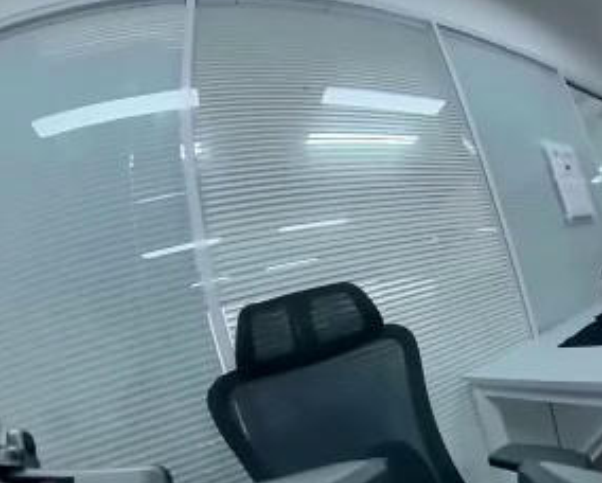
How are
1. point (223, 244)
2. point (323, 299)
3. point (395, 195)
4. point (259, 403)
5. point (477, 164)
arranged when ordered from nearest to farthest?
1. point (259, 403)
2. point (323, 299)
3. point (223, 244)
4. point (395, 195)
5. point (477, 164)

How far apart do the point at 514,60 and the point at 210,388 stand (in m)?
2.18

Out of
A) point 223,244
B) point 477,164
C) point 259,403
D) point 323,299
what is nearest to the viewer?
point 259,403

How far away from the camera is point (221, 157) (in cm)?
102.2

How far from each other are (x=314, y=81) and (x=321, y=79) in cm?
2.9

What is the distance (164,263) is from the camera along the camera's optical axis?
90.4 centimetres

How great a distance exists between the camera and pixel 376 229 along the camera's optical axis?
1.03m

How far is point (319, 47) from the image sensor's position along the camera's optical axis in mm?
1241

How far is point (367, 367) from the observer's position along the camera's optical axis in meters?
0.76

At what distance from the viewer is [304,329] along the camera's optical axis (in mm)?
781

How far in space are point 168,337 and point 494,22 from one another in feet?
7.58

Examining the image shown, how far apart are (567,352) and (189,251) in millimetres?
1118

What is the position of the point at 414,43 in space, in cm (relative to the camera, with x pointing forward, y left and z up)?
(137.8, -44.7, 95.3)

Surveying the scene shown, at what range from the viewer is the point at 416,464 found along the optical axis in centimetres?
61.8

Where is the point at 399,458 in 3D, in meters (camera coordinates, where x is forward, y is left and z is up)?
(0.630, -0.196, -0.514)

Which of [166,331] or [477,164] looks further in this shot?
[477,164]

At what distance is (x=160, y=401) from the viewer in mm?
787

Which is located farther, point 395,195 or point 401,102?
point 401,102

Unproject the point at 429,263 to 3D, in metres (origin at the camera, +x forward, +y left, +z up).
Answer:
(1.019, -0.421, -0.068)

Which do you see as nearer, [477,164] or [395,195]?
[395,195]

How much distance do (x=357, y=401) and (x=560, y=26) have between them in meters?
3.26

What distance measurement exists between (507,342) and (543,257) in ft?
1.56

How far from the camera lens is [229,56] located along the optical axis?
1153 mm
